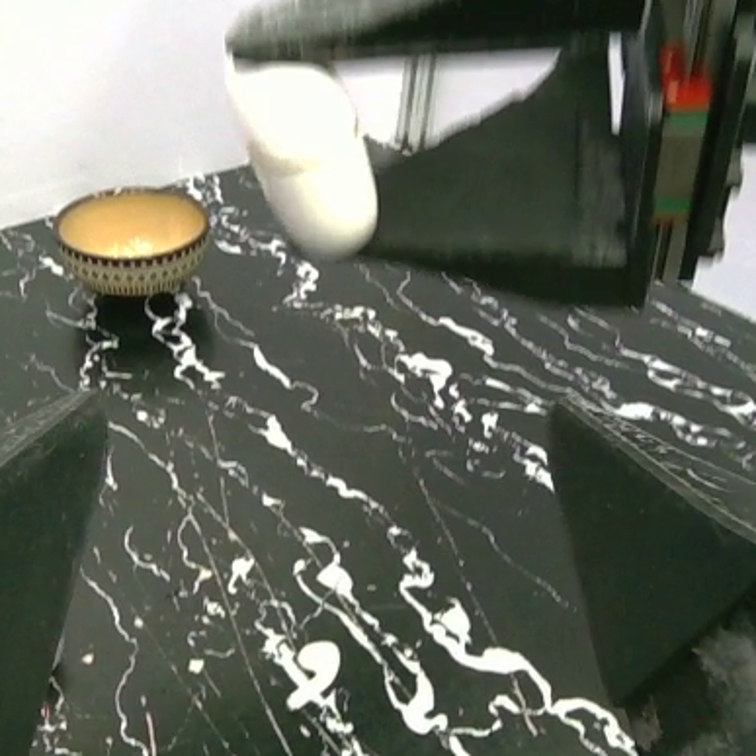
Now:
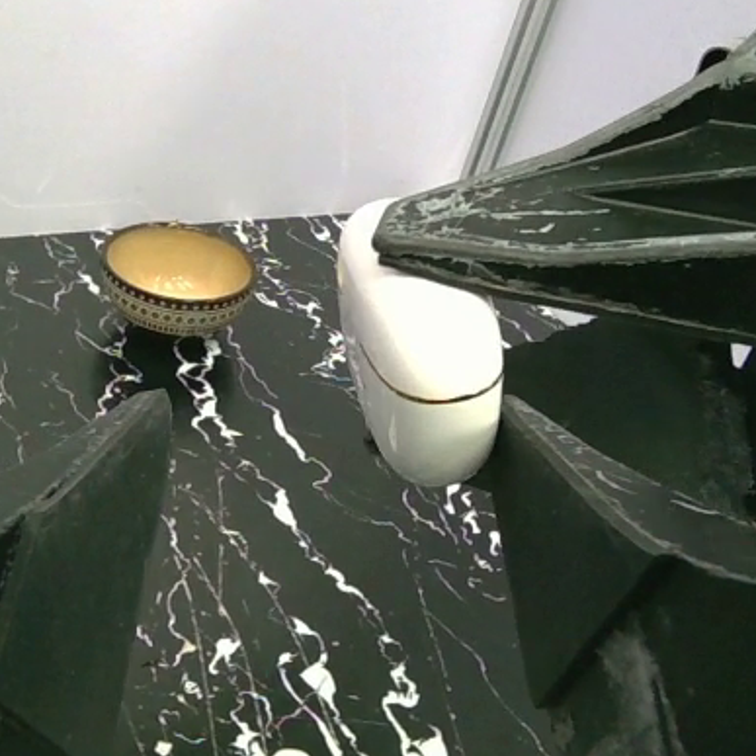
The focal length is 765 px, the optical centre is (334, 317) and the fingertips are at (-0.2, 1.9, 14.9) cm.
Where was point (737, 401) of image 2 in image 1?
[612, 155]
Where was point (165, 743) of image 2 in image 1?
[197, 661]
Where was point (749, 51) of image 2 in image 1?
out of view
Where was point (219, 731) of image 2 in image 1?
[247, 641]
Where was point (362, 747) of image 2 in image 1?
[385, 629]
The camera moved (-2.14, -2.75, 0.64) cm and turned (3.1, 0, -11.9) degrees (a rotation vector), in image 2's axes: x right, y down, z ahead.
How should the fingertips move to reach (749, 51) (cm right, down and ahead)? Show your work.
Same point in image 1: out of view, so can't triangulate
Estimated depth: about 14.8 cm
Right of the camera = (x - centre x) * depth / focal length = (749 - 334) * 14.8 / 765 = 8.0 cm
Down from the camera = (y - centre y) * depth / focal length = (51 - 317) * 14.8 / 765 = -5.1 cm
From the fingertips = (right, down, depth) - fingertips = (8.0, -5.1, 14.8) - (-0.2, 1.9, 14.9) = (8.2, -7.0, -0.1) cm
Would closing now pinch that exact spot? no
